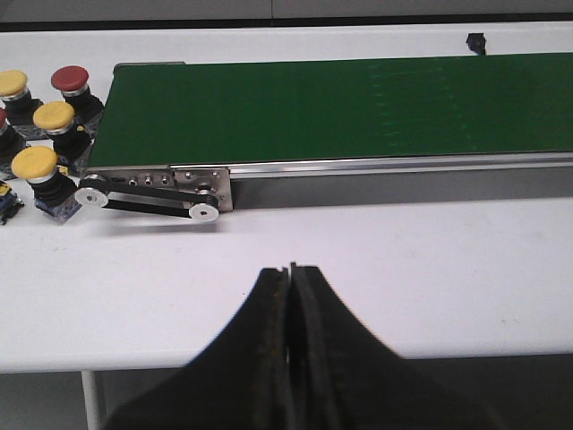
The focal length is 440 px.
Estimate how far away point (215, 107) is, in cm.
44.8
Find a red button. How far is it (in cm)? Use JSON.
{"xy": [70, 78], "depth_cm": 46.7}
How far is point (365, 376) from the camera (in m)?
0.069
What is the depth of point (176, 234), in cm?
43.7
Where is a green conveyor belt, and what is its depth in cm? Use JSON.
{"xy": [201, 114], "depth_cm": 44.1}
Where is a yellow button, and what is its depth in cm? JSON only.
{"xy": [34, 163], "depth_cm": 39.6}
